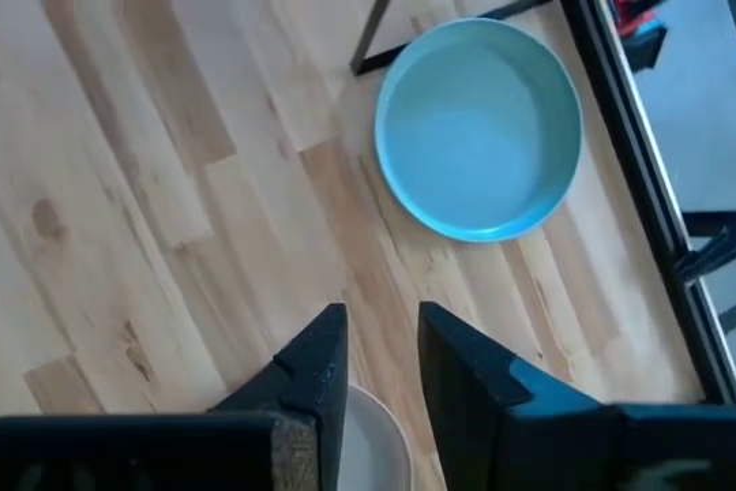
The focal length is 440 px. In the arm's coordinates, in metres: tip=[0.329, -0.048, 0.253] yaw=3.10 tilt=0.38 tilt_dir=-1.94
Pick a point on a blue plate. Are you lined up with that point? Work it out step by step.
Blue plate: at (479, 107)
Going straight down, the gripper lands at: (317, 268)
Error right in the image ~ 0.141 m
Error up in the image ~ 0.142 m
Image right, in the arm's axes = (cos(yaw), sin(yaw)) = (cos(3.10), sin(3.10)) = (-0.999, 0.042)
Image up, in the arm's axes = (-sin(yaw), cos(yaw)) = (-0.042, -0.999)
Move = error right * image right + error up * image up = 0.141 * (-0.999, 0.042) + 0.142 * (-0.042, -0.999) = (-0.147, -0.136) m
New position = tip + move = (0.329, -0.048) + (-0.147, -0.136) = (0.182, -0.184) m
Distance to move = sqrt((-0.147)**2 + (-0.136)**2) = 0.200 m
Lined up (within 0.02 m)? 0.200 >= 0.02, so no
